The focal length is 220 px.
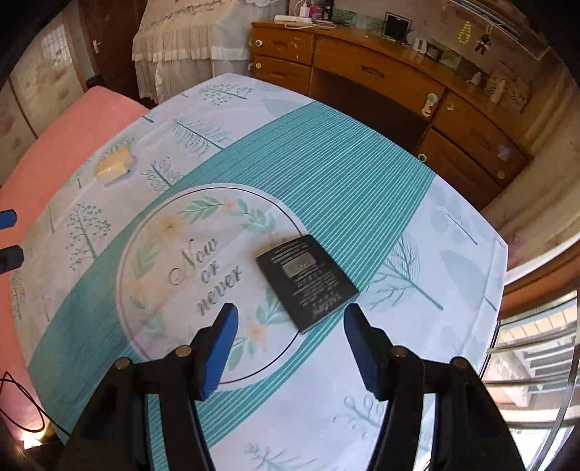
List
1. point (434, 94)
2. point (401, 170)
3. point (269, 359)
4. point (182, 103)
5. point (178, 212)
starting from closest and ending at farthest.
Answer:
point (269, 359)
point (178, 212)
point (401, 170)
point (182, 103)
point (434, 94)

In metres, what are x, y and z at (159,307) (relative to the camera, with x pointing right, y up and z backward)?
(-0.118, -0.052, -0.170)

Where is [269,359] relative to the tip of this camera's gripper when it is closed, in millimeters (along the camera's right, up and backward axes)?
(-18, -51, -31)

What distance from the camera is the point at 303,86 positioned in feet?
2.44

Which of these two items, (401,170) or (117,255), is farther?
(401,170)

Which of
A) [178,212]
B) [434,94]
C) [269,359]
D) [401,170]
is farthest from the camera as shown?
[434,94]

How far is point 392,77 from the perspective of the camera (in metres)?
0.49

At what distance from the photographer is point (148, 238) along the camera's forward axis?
0.20 meters

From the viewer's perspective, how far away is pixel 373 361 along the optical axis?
0.07 meters

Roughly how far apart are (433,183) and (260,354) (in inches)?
11.76

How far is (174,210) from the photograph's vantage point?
0.21 m

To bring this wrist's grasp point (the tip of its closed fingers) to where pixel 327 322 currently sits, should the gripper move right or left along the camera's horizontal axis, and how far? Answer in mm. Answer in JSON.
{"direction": "right", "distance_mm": 30}

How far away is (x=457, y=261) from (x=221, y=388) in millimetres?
276

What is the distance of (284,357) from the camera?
0.532ft

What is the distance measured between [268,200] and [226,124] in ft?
0.53

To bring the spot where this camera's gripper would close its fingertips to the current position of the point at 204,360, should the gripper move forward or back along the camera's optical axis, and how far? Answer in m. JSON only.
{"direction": "back", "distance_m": 0.058}

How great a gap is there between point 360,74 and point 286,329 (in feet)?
2.65

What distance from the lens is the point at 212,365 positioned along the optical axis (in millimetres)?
74

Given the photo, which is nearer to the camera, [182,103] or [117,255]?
[117,255]

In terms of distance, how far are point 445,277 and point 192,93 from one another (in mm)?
514

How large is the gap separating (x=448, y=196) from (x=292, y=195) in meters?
0.22

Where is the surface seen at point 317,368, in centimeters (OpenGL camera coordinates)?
(2.1, -9.6, -16.0)

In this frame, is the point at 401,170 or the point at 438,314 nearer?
the point at 438,314

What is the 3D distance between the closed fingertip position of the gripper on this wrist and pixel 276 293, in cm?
5.5

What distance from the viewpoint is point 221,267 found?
0.623 feet

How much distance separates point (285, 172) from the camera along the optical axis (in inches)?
9.40

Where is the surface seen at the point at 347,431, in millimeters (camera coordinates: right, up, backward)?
(48, -153, -135)
